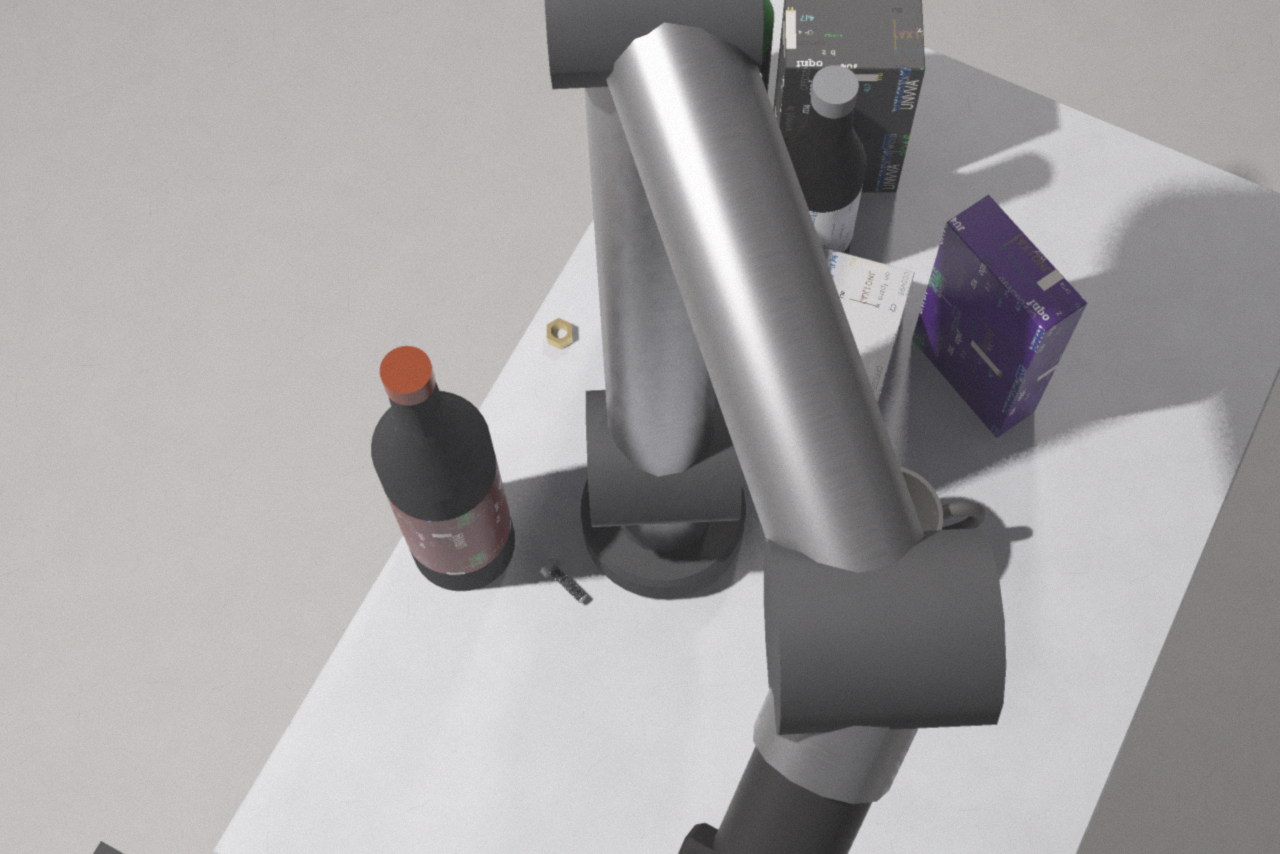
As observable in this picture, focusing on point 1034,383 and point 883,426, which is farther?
point 1034,383

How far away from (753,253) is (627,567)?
0.49m

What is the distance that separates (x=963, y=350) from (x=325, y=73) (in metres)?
1.41

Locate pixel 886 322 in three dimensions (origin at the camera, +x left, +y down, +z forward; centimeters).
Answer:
(-17.8, -7.5, 126.5)

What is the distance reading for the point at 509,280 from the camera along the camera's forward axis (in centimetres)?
229.2

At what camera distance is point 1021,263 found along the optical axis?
45.37 inches

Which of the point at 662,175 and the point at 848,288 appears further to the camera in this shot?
the point at 848,288

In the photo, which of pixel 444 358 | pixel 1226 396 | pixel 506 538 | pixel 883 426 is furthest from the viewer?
pixel 444 358

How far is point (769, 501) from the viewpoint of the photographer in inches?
30.87

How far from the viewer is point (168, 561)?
2.15 meters

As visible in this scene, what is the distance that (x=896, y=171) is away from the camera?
1352mm

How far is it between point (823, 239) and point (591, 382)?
204 mm

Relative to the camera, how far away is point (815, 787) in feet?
2.59

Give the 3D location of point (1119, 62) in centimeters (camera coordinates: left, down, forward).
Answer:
(-65.7, -50.0, 240.6)

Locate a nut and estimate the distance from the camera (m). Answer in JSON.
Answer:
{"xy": [559, 325], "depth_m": 1.336}

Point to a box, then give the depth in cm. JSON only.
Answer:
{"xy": [995, 315], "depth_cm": 118.2}

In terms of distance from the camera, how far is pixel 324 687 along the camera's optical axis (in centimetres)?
123.6

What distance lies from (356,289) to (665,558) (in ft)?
3.80

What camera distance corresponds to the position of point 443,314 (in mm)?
2274
